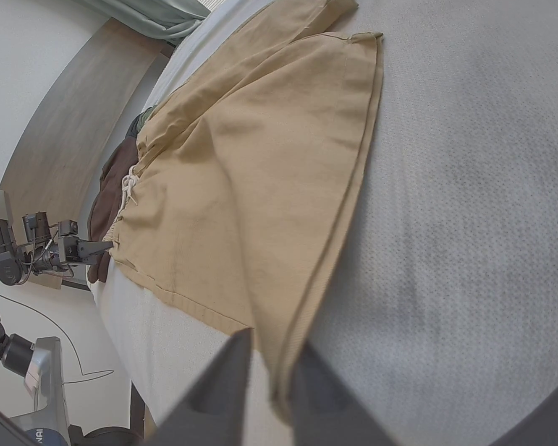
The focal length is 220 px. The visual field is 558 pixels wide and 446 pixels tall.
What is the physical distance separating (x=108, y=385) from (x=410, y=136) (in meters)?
1.49

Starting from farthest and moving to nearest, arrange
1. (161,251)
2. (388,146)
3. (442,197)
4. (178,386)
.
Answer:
(161,251), (178,386), (388,146), (442,197)

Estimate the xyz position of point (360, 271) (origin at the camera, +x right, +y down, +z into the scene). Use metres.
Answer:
(0.036, 0.021, 0.093)

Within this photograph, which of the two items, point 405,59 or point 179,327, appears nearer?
point 405,59

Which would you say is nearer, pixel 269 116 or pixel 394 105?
pixel 394 105

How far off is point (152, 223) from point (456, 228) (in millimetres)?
271

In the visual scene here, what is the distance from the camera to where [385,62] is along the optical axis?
0.11m

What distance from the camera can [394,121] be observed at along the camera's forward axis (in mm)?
99

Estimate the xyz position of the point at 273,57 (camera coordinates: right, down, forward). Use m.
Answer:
(-0.003, -0.132, 0.147)

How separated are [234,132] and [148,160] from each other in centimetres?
26.0

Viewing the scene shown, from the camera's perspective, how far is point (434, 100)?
8.6 cm

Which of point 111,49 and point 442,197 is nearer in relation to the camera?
point 442,197

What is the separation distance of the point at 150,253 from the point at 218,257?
0.12m

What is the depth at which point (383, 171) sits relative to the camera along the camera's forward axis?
0.10m

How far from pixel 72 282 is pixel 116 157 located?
2.096 ft

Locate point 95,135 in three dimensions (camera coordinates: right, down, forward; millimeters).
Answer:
(-856, -409, 769)

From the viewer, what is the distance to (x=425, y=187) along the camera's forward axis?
0.271 feet

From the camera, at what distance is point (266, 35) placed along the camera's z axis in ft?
0.69

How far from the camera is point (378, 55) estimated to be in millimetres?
114

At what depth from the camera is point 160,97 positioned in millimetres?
581

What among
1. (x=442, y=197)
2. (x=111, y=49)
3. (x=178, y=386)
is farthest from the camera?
(x=111, y=49)

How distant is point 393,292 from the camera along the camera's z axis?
0.08 metres

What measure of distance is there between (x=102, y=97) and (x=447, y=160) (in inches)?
51.92
